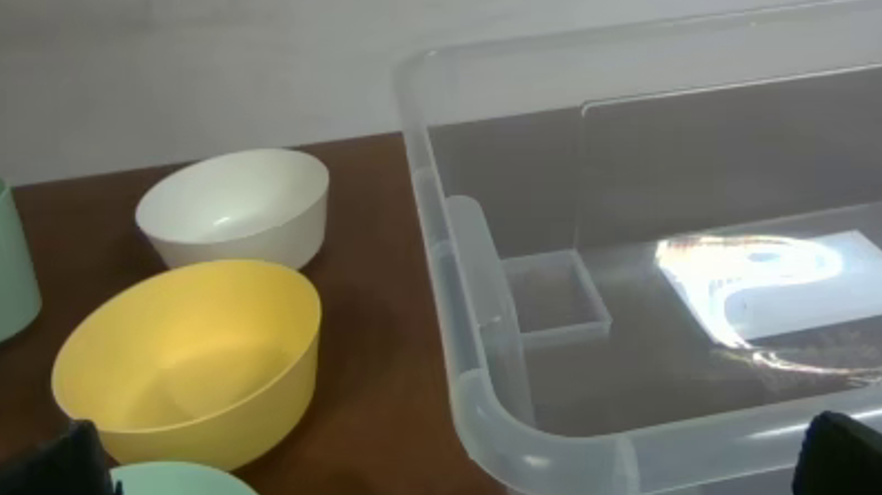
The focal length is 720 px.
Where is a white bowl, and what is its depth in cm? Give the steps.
Location: (234, 207)
Opposite edges: (136, 208), (325, 208)
Size in the image = 325 − 136 = 189 px
Real size ≈ 12.1 cm
Depth = focal length × real size ÷ size in the image = 720 × 12.1 ÷ 189 = 46.1 cm
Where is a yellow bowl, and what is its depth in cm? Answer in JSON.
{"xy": [185, 365], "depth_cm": 37.3}
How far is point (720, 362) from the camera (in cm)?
34.7
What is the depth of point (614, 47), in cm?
37.8
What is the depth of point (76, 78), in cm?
58.2
